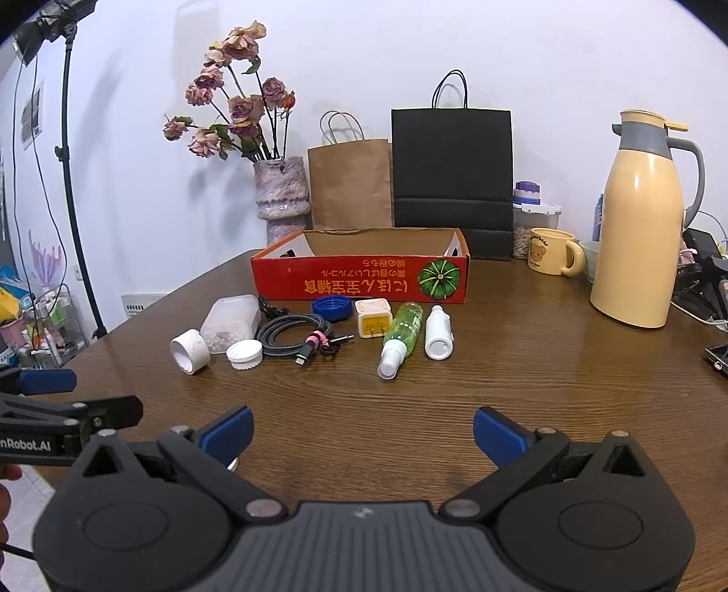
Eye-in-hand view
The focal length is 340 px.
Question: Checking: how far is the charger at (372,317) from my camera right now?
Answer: about 38.9 centimetres

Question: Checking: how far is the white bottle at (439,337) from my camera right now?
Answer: about 33.8 centimetres

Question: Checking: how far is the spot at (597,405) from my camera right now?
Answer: about 25.7 centimetres

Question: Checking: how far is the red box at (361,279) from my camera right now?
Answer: about 48.6 centimetres

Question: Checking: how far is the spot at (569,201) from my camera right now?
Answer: about 68.2 centimetres

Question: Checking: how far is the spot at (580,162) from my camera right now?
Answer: about 62.9 centimetres

